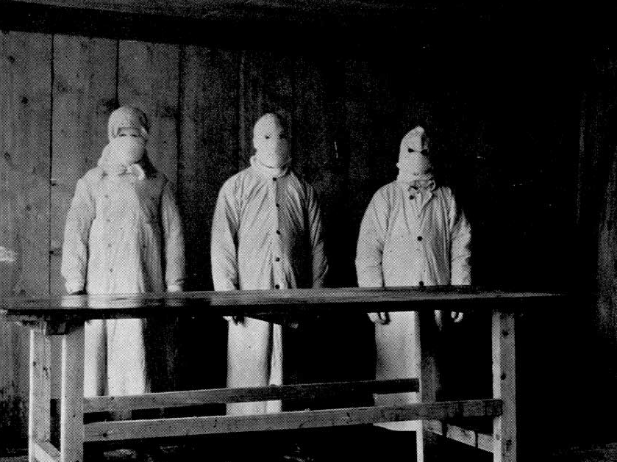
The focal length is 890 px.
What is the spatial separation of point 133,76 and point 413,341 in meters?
2.46

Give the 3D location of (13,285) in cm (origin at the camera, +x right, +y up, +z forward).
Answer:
(-181, -33, 541)

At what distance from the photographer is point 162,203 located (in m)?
5.33

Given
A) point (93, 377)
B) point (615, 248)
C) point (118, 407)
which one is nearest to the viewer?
point (118, 407)

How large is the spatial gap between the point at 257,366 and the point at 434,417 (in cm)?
144

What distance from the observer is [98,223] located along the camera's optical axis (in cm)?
518

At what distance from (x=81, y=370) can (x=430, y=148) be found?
2987 mm

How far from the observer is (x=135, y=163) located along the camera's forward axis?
5.26 m

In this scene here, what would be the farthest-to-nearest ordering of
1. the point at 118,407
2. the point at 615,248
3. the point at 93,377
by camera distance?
the point at 615,248 → the point at 93,377 → the point at 118,407

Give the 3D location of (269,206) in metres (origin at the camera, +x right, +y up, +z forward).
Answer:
(-0.24, 0.15, 5.47)

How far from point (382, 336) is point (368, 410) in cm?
158

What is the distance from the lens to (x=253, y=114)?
19.8ft

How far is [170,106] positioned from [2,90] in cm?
105

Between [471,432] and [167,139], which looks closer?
[471,432]

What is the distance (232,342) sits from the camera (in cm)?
541

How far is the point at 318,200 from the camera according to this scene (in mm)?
5679

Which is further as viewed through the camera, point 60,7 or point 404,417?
point 60,7

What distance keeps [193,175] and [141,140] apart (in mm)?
686

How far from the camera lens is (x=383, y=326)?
222 inches

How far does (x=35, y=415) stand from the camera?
4050 mm

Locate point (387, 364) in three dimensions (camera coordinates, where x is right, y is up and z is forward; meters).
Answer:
(0.50, -0.85, 5.60)

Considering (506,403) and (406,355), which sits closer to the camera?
(506,403)

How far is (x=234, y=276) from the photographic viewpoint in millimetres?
5406
